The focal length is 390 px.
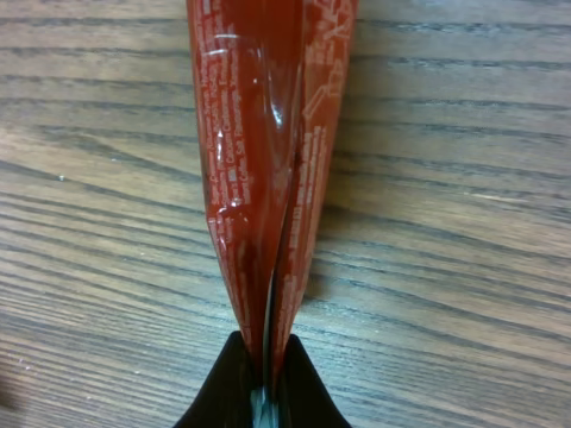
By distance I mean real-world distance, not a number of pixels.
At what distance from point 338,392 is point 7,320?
0.405 feet

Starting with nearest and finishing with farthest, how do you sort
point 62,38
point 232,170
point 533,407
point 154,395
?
point 232,170 < point 62,38 < point 533,407 < point 154,395

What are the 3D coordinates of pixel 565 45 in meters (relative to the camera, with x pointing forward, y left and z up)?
(0.087, -0.062, 0.037)

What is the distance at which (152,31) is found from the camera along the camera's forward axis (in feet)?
0.32

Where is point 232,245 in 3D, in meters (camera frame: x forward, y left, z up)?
(0.078, 0.011, -0.006)

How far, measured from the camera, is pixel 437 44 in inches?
3.54

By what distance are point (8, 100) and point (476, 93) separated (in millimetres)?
126

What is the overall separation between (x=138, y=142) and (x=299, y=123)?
0.06 meters

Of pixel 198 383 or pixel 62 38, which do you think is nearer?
pixel 62 38

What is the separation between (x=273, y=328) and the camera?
0.08 m

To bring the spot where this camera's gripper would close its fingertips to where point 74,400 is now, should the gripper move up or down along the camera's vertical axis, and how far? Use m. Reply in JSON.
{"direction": "down", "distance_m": 0.040}

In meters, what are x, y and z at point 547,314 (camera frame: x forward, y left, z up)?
(0.111, -0.074, -0.028)

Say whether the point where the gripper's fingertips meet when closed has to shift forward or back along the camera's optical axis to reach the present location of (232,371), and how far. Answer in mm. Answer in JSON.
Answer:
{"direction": "back", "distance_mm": 24}

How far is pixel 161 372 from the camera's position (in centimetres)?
13.8

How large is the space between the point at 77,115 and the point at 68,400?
0.378 ft

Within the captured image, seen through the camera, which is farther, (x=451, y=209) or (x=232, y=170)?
(x=451, y=209)

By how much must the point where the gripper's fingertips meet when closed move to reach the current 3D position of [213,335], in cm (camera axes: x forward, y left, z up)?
(3.4, 2.0, -0.6)

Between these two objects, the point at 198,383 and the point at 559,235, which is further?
the point at 198,383

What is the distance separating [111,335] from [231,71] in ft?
0.35

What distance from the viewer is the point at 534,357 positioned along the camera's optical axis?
116 mm

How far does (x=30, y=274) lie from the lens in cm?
12.9

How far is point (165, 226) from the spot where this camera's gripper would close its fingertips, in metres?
0.05

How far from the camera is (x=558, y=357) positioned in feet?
0.38

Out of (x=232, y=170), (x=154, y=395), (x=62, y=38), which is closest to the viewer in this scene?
(x=232, y=170)

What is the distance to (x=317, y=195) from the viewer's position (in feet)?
0.26

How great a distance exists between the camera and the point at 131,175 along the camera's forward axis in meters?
0.11

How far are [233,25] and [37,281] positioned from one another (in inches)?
4.47
